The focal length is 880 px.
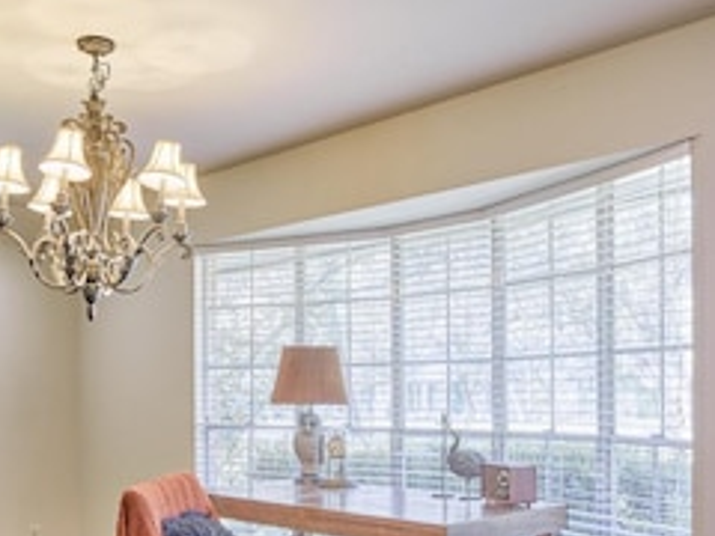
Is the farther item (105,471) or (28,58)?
(105,471)

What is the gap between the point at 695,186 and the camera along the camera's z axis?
131 inches

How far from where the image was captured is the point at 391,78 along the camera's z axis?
3838mm

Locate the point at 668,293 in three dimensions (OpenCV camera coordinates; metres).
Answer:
(1.13, 0.12, 3.49)

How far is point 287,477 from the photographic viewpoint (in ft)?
16.2

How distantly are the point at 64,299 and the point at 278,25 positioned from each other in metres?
3.43

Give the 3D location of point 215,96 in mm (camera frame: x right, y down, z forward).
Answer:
(-634, -729, 3936)

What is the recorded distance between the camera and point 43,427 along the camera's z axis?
575 centimetres

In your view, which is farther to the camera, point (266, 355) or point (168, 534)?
point (266, 355)

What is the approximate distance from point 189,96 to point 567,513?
2.39 m

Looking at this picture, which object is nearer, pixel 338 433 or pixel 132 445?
pixel 338 433

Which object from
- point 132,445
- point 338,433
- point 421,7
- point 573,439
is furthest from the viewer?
point 132,445

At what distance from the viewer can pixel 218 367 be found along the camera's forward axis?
5202 mm

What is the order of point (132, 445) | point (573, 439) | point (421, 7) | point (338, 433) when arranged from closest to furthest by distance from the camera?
1. point (421, 7)
2. point (573, 439)
3. point (338, 433)
4. point (132, 445)

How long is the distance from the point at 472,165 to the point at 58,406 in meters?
3.43

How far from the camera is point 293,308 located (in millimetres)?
5059

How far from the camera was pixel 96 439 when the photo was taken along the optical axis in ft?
19.0

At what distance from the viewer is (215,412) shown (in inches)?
203

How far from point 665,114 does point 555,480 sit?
60.4 inches

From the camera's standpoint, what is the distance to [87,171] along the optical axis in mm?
2913

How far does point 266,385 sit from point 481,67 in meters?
2.21

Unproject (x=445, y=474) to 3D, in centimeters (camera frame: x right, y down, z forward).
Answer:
(42, 104, 439)

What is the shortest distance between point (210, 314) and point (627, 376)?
8.39 ft
